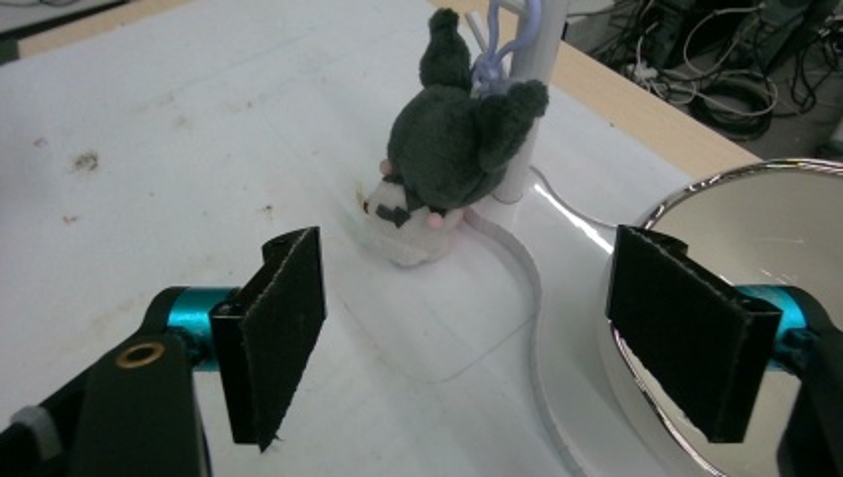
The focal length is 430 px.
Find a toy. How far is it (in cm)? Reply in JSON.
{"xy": [458, 134], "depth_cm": 19.6}
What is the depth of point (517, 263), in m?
0.265
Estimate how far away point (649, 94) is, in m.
0.379
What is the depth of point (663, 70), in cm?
130.3
